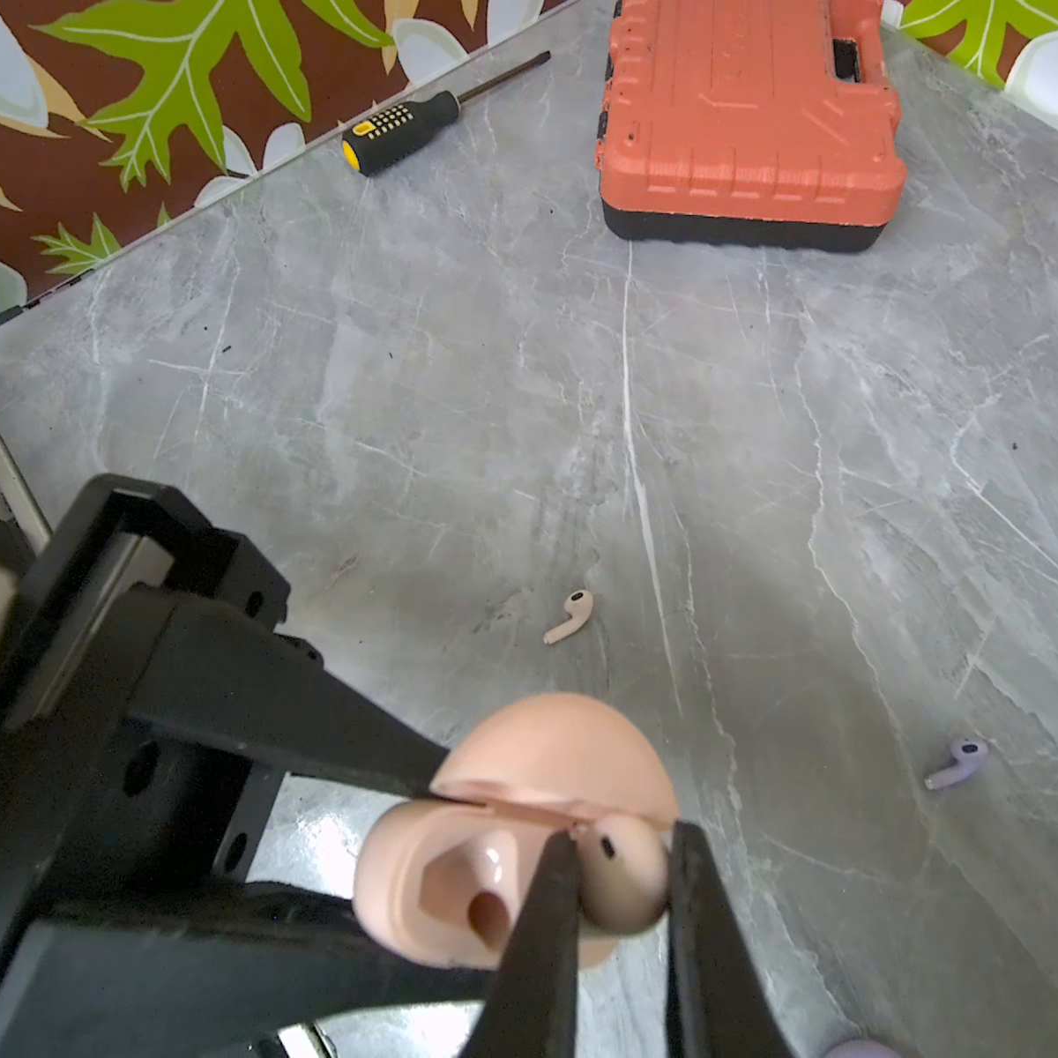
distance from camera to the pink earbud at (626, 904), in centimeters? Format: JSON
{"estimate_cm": 9.0}
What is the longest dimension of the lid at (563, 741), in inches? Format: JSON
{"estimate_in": 1.4}
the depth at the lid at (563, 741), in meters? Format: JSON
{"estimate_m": 0.097}
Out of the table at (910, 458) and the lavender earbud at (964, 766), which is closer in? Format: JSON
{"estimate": "lavender earbud"}
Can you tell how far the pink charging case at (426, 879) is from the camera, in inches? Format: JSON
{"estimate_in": 3.6}
